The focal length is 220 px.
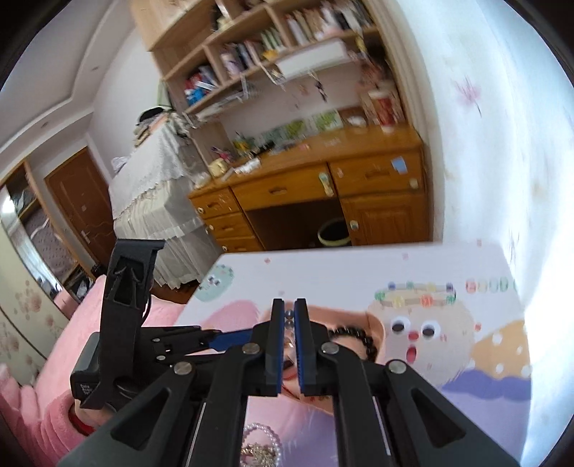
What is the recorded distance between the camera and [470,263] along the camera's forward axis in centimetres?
27.2

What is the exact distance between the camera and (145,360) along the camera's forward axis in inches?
4.38

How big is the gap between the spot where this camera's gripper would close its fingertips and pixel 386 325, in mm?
212

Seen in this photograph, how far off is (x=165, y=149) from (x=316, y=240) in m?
1.164

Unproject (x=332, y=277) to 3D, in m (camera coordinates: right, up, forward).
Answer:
(0.079, -0.054, 0.387)

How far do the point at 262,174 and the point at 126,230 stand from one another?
1.638 metres

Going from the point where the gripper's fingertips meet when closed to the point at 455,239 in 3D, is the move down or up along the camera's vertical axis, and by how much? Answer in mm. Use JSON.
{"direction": "up", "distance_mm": 53}

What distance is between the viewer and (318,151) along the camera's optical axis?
0.809 meters

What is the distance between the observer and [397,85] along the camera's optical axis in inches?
27.54

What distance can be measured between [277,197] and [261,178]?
0.358 feet

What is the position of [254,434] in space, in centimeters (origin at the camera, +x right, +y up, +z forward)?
(-4.5, -24.8, 21.1)

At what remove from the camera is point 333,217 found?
1335mm

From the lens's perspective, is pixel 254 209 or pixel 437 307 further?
pixel 254 209

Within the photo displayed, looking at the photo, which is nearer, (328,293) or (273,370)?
(273,370)

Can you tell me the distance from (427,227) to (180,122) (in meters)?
1.391

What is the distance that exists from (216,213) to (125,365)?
1144 mm

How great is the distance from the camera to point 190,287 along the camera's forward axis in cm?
168.1

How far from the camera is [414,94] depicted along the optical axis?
1.599 feet

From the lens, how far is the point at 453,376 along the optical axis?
0.565 ft

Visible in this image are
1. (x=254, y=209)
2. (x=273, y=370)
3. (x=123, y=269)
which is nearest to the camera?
(x=273, y=370)

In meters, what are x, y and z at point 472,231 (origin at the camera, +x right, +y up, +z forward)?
(0.379, 0.033, 0.332)

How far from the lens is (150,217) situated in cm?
130.9

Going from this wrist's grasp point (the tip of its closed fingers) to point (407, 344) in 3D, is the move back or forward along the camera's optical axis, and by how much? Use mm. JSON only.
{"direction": "forward", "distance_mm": 109}

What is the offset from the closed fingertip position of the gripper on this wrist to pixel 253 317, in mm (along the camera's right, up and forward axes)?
(-64, -90, 253)

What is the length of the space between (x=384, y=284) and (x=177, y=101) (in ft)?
4.724

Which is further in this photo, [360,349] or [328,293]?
[328,293]

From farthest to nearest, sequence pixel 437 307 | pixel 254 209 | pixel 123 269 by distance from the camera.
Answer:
pixel 254 209 > pixel 437 307 > pixel 123 269
